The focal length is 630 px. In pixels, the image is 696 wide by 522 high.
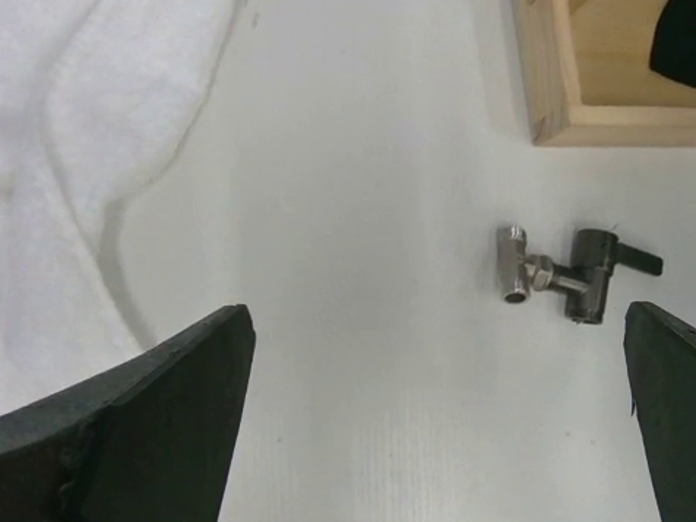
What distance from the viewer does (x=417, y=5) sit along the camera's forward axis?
0.450m

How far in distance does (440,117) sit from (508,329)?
0.513 ft

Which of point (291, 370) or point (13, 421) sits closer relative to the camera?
point (13, 421)

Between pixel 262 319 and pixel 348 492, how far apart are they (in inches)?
4.60

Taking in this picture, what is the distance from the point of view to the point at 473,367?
0.418 m

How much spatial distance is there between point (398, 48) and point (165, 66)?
15.5 cm

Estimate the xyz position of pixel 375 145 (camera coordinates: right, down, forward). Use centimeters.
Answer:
(1.9, -7.8, 42.7)

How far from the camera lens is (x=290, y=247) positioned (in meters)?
0.406

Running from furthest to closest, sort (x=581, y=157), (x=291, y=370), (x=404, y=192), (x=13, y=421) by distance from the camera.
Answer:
(x=581, y=157) → (x=404, y=192) → (x=291, y=370) → (x=13, y=421)

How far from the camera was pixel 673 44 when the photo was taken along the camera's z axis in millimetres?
481

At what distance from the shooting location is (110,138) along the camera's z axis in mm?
367

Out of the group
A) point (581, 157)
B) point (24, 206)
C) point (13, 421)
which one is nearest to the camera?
point (13, 421)

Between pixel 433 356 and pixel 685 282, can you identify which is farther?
pixel 685 282

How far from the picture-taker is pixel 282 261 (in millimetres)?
404

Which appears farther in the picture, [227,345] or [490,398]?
[490,398]

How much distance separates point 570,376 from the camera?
1.417 feet

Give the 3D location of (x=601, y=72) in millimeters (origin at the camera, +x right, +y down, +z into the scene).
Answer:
(200, -149, 469)

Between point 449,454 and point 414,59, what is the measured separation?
271 millimetres

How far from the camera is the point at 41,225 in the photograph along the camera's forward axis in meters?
0.335

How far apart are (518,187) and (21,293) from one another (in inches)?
12.14

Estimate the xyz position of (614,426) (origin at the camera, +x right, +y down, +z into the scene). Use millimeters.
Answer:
(191, 119, 433)

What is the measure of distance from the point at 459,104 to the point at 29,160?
0.874 feet

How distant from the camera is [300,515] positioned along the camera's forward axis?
1.261 feet
